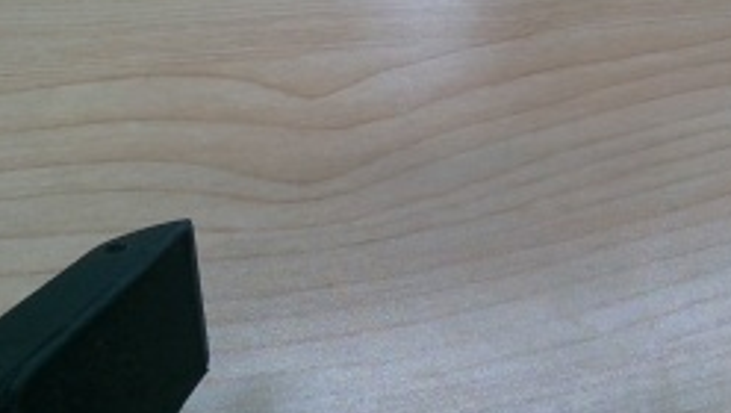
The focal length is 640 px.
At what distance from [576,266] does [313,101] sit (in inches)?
2.76

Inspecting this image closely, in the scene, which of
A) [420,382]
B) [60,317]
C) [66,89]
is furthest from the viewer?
[66,89]

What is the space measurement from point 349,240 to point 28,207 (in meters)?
0.064

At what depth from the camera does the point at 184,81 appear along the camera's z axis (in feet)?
0.511

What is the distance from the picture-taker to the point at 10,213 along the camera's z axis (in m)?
0.136

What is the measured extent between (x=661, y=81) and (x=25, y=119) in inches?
5.79

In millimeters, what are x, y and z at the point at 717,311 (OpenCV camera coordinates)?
(67, 20, 114)

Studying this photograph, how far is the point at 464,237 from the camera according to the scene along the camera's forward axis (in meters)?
0.127

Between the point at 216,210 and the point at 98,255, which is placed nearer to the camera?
the point at 98,255

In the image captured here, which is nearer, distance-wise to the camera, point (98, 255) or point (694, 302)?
point (98, 255)

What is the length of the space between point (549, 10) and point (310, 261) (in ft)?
0.313

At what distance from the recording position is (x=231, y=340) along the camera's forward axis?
117mm

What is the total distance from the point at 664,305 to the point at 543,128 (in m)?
0.048

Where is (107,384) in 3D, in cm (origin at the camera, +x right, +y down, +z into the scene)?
(-2.7, 1.9, 7.2)

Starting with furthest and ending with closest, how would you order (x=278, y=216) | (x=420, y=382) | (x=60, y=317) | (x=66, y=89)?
(x=66, y=89)
(x=278, y=216)
(x=420, y=382)
(x=60, y=317)

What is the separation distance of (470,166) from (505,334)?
3.9 centimetres

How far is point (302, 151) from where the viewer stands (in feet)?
0.465

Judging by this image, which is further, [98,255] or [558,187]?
[558,187]

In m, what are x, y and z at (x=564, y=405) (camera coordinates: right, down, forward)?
(0.034, 0.034, 0.106)

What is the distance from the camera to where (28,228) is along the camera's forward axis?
0.439 feet

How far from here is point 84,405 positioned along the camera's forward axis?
6.9cm

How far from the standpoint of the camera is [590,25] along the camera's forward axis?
0.531 ft

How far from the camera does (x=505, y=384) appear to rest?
109 mm
